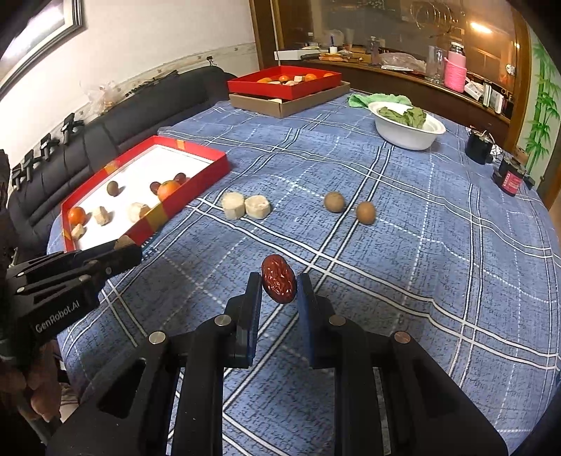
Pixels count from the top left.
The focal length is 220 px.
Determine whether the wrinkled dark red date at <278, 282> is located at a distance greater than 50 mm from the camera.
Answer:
Yes.
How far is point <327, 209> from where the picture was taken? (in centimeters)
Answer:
23 cm.
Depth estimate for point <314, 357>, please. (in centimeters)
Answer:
6 cm.
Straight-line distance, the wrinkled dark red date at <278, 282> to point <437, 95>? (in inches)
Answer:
32 in.
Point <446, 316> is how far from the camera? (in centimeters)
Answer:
13 cm.
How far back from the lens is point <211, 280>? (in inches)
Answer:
7 in.
